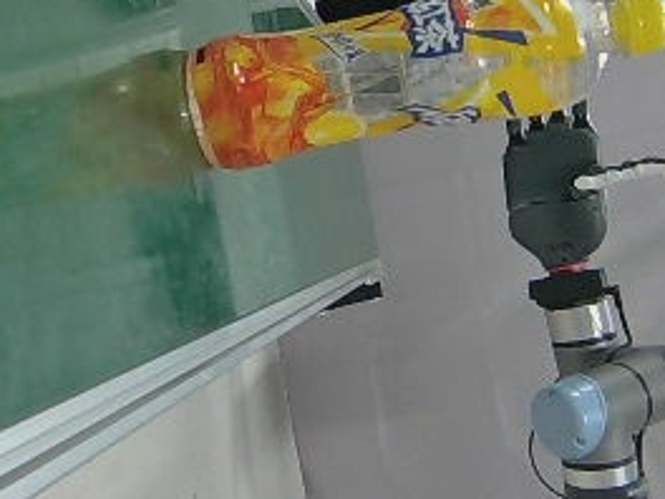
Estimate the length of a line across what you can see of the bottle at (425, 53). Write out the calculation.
True size ≈ 6.2 cm
Edge pixels: (416, 1), (438, 125)
Size in the image = √((438 − 416)² + (125 − 1)²) = 126 px
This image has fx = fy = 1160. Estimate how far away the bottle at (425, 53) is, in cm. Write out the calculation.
Distance = focal length × true size ÷ size in the image = 1160 × 6.2 ÷ 126 = 57.1 cm
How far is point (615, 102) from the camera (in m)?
1.644
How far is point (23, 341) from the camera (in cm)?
30.1
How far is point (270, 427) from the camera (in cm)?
157.1
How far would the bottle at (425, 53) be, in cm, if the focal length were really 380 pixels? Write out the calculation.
Distance = focal length × true size ÷ size in the image = 380 × 6.2 ÷ 126 = 18.7 cm
